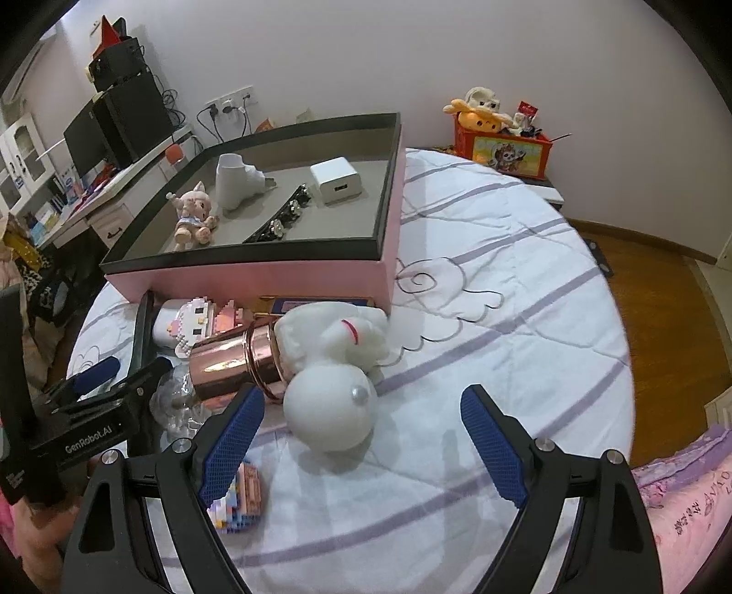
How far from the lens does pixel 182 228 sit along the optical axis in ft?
0.755

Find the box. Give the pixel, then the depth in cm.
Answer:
(298, 274), 15.9 cm

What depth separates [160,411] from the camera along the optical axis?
0.441ft

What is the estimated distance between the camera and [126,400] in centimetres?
11.1

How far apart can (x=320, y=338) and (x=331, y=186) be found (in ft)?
0.579

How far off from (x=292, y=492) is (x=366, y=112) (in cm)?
118.6

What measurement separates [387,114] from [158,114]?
1.196 m

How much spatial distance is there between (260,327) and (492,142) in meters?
0.950

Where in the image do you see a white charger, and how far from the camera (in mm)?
[336,181], 241 mm

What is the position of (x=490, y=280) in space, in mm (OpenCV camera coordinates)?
(89, -22, 178)

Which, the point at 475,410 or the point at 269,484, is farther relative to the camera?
the point at 269,484

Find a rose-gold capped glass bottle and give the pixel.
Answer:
(229, 361)

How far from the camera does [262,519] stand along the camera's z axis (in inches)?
4.44

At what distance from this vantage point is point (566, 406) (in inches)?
4.78

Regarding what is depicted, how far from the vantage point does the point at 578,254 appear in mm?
180

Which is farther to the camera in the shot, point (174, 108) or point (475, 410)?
point (174, 108)

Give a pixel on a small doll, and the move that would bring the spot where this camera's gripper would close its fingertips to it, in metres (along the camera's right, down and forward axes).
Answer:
(195, 215), offset (-0.175, -0.139, 0.117)

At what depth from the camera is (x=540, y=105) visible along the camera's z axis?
0.721 meters

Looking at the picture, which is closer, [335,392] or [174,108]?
[335,392]

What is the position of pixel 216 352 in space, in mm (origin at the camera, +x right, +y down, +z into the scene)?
(-76, 21, 134)

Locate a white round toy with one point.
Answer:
[330,411]

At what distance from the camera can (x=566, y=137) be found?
2.604 feet
